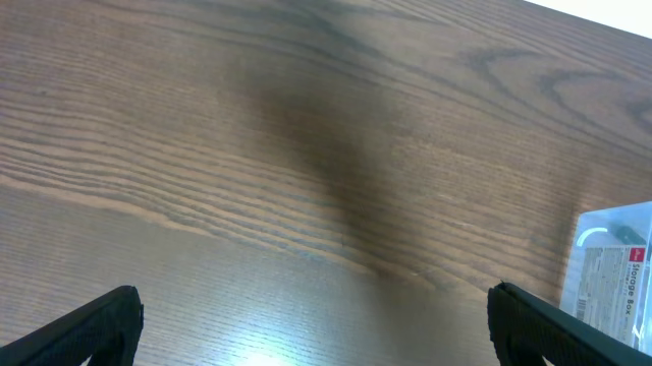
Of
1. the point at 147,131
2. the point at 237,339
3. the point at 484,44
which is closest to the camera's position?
the point at 237,339

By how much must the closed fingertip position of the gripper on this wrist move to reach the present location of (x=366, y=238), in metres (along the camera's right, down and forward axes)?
(0.038, 0.020, 0.228)

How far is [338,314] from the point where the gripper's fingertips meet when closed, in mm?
231

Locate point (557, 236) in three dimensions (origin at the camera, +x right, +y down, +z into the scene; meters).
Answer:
(0.243, 0.056, 0.348)

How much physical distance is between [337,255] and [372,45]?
229 mm

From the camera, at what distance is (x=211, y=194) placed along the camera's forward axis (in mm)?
313

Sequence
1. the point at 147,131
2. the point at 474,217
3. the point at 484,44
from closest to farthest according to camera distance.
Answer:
the point at 147,131 < the point at 474,217 < the point at 484,44

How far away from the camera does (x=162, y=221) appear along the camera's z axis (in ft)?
0.998

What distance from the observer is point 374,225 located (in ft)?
1.071

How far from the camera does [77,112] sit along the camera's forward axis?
31.2 cm

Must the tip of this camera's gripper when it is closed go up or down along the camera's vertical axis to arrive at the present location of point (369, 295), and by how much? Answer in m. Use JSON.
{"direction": "down", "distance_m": 0.073}

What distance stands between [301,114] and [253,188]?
90 millimetres

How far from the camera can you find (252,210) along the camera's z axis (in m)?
0.315

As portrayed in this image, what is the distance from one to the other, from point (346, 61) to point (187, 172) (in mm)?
199

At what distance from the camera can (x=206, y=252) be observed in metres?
0.304

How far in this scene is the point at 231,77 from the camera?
0.336 metres

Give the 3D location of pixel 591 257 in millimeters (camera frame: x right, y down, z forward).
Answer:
(259, 73, 321)

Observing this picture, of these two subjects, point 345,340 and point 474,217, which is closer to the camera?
point 345,340

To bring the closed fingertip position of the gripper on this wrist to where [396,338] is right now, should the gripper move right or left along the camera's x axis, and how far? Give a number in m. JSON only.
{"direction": "right", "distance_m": 0.066}

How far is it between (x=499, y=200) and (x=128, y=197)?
36.8 centimetres

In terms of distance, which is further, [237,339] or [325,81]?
[325,81]

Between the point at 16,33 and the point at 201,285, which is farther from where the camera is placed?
the point at 16,33

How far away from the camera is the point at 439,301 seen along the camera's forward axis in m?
0.321

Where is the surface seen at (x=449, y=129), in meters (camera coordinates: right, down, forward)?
(0.130, -0.058, 0.355)

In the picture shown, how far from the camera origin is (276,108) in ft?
1.102

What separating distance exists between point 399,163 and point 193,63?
23.4 cm

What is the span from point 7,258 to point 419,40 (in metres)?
0.450
